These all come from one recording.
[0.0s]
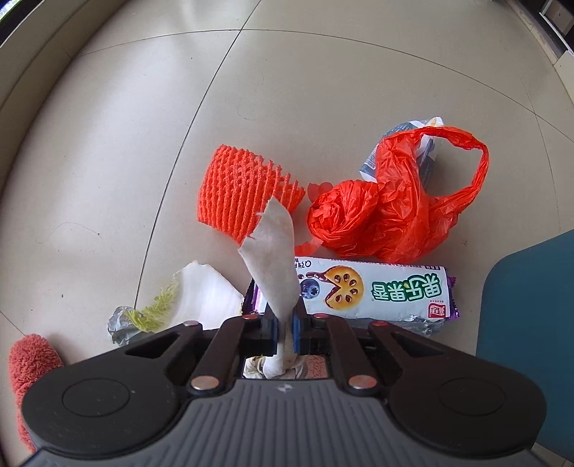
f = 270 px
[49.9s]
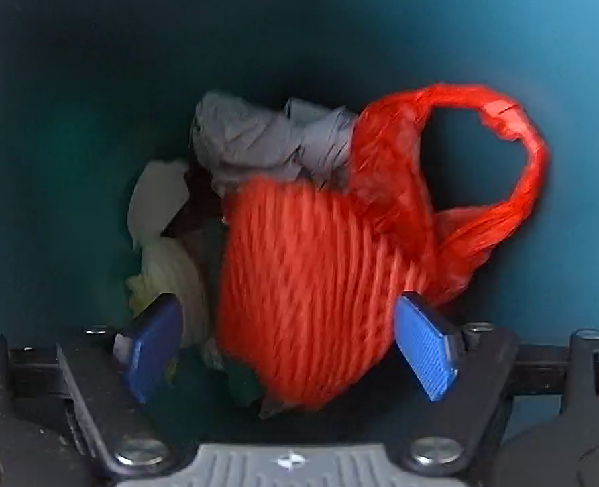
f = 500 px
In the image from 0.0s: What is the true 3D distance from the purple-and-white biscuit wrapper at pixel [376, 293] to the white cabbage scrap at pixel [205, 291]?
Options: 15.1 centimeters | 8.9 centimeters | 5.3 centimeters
15.1 centimeters
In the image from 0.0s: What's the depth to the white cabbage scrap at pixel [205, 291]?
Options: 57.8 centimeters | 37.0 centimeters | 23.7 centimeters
23.7 centimeters
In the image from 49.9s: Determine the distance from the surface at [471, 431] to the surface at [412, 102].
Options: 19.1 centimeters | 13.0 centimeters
19.1 centimeters
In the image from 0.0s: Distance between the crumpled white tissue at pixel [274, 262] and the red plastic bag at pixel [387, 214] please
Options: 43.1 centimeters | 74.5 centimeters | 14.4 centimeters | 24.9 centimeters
14.4 centimeters
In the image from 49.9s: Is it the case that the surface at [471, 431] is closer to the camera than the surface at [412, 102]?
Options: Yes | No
Yes
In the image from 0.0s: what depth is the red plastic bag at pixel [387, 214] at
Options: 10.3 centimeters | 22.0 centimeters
22.0 centimeters
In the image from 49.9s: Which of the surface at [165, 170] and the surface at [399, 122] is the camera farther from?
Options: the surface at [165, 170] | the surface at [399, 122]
the surface at [165, 170]
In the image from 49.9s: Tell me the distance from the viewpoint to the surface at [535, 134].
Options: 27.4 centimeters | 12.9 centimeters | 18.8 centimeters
18.8 centimeters
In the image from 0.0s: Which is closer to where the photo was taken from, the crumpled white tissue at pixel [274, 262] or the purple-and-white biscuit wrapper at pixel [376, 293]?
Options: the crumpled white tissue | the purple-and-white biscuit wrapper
the crumpled white tissue
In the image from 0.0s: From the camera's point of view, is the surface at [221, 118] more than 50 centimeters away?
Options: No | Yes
No
